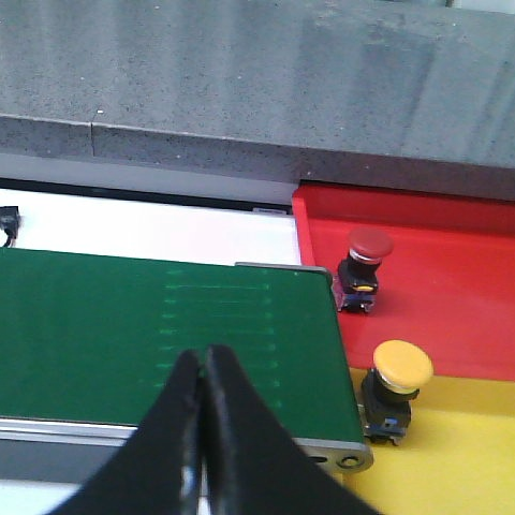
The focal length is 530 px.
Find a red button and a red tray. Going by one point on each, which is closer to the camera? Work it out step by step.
Red button: pixel (370, 241), depth ≈ 44.8 cm
Red tray: pixel (464, 279), depth ≈ 53.4 cm
Comparison: 44.8 < 53.4
Closer to the camera: red button
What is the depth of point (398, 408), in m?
0.363
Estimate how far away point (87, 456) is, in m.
0.321
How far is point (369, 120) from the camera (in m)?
0.593
